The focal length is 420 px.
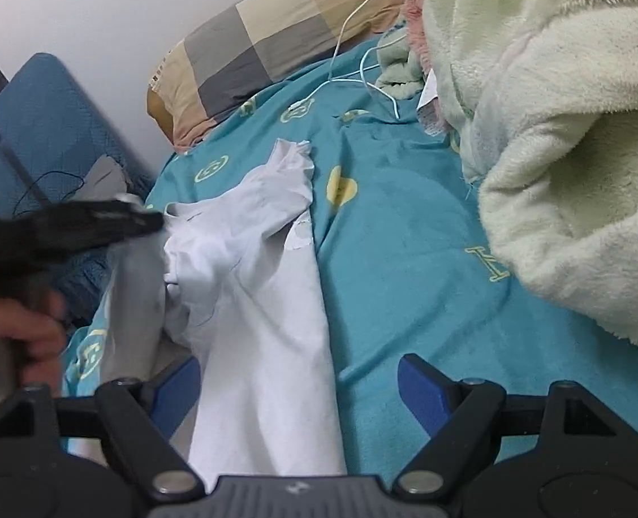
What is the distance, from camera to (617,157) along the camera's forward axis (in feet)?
0.45

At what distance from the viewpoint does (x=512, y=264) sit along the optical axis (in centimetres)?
14.1

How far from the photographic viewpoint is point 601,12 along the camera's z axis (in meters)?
0.11

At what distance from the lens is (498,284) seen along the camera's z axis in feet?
0.93

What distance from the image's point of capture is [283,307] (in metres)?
0.32

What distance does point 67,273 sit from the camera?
1.03 m

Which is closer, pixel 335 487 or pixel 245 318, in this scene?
pixel 335 487

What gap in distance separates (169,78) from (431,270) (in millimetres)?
946

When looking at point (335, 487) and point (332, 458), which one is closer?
point (335, 487)

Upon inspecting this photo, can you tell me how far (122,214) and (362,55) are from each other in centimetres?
65.5

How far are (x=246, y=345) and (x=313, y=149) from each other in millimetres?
341

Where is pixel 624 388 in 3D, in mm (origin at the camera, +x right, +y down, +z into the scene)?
(172, 71, 183)

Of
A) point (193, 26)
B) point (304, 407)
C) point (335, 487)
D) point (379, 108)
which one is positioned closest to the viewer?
point (335, 487)

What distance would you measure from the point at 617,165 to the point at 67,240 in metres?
0.28

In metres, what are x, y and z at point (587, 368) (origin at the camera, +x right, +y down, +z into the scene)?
(0.159, 0.064, 0.206)

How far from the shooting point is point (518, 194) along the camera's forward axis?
0.15m

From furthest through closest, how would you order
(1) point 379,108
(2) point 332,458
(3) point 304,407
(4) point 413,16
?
1. (1) point 379,108
2. (4) point 413,16
3. (3) point 304,407
4. (2) point 332,458

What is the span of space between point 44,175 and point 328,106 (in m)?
1.12

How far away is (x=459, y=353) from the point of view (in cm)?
25.0

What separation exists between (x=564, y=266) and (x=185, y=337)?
0.31m

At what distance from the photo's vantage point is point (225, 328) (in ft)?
1.06

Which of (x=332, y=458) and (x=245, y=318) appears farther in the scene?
(x=245, y=318)

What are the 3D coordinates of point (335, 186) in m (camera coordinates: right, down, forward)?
(0.018, -0.076, 0.434)
